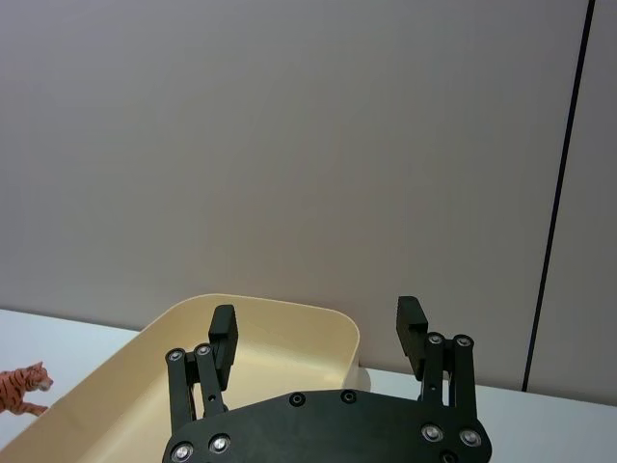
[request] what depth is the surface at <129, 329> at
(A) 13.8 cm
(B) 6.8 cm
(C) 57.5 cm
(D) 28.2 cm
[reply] (C)
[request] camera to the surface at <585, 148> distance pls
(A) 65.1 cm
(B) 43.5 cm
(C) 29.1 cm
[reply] (C)
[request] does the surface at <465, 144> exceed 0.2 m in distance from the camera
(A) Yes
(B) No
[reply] (A)
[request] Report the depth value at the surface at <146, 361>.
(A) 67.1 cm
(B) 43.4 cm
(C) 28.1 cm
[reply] (B)
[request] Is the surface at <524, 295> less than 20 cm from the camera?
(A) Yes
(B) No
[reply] (B)
